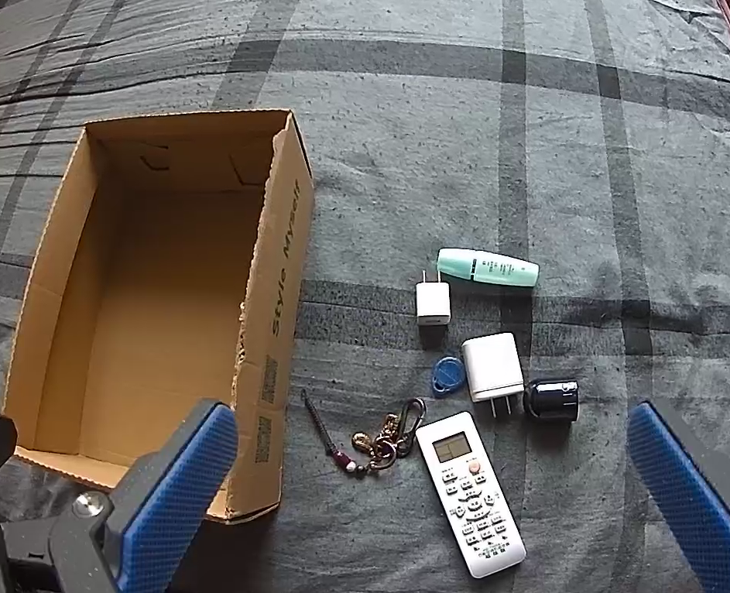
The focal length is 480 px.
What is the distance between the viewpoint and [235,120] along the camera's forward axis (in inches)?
14.42

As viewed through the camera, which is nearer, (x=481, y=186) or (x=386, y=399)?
(x=386, y=399)

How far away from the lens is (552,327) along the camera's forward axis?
15.46 inches

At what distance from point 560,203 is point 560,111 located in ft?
0.397

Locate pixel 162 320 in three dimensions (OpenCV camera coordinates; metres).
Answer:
(-0.196, 0.025, 0.432)

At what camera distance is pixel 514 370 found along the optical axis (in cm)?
37.3

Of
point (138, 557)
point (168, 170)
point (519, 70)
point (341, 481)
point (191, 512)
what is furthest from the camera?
point (519, 70)

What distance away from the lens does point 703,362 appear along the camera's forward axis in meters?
0.364

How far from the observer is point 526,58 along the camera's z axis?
488 mm

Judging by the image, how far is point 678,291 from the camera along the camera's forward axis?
1.274ft

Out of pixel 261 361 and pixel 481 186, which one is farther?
pixel 481 186

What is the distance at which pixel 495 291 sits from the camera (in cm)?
41.3

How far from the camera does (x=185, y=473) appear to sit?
101 millimetres

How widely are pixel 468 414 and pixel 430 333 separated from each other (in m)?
0.078

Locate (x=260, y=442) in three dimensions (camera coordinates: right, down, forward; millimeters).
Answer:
(-76, 104, 326)

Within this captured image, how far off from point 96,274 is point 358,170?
28.8cm

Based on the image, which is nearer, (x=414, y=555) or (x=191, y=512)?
(x=191, y=512)

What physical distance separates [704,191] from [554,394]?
11.70 inches

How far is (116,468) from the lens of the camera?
36.9 cm

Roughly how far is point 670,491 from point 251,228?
42.0 cm

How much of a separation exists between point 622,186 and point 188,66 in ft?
1.757

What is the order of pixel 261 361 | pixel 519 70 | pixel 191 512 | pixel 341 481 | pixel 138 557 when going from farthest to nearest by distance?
pixel 519 70 → pixel 341 481 → pixel 261 361 → pixel 191 512 → pixel 138 557

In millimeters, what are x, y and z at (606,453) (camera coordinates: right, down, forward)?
(200, 138, 355)
